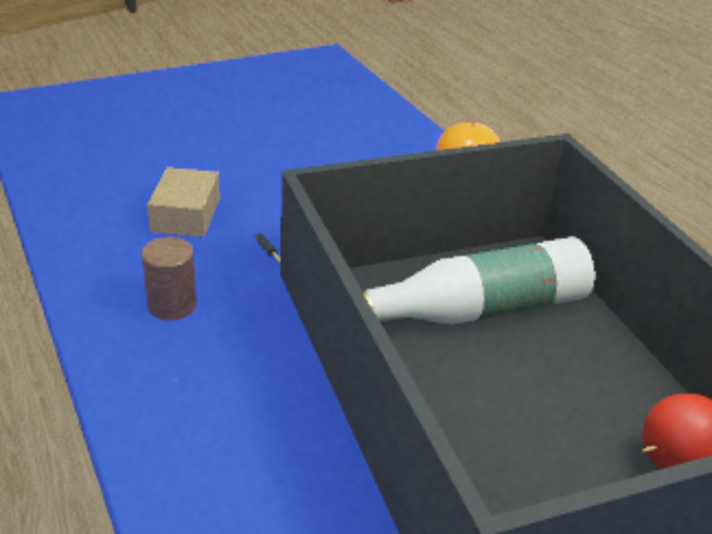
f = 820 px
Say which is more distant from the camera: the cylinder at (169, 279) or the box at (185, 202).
the box

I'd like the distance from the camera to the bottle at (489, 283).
about 73.1 centimeters

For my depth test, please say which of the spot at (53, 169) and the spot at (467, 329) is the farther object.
the spot at (53, 169)

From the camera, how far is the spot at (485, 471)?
about 62.6 centimeters

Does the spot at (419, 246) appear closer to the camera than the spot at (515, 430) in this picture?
no

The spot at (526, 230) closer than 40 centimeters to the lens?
no

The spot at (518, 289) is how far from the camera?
about 74.1 centimeters

